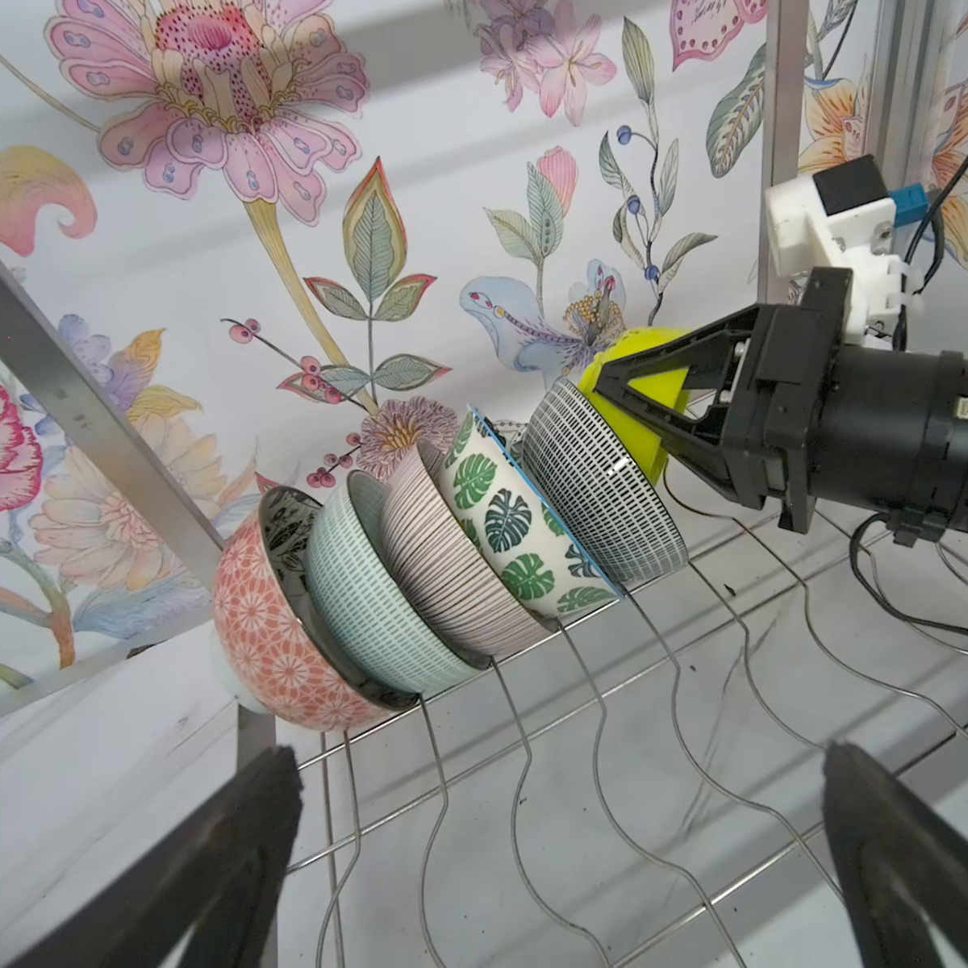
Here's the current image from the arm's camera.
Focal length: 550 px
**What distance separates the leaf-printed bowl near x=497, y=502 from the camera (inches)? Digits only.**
9.1

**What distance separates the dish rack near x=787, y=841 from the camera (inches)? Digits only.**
9.0

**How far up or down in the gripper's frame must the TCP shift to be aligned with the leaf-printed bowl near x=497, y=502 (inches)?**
down by 1.1

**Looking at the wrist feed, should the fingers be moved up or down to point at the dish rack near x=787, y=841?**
down

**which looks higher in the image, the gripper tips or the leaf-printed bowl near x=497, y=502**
the leaf-printed bowl near x=497, y=502

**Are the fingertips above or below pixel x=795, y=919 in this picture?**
above

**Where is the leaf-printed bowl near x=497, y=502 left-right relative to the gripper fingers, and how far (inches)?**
left by 1.0

